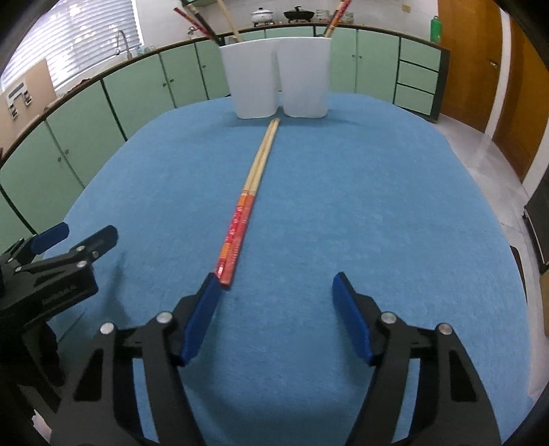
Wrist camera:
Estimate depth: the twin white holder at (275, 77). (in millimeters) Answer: 237 millimeters
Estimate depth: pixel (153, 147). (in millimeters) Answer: 274 millimeters
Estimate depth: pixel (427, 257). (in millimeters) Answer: 125 millimeters
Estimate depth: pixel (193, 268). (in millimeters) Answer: 138 millimeters
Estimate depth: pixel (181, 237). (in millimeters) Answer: 157 millimeters
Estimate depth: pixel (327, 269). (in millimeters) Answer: 130 millimeters
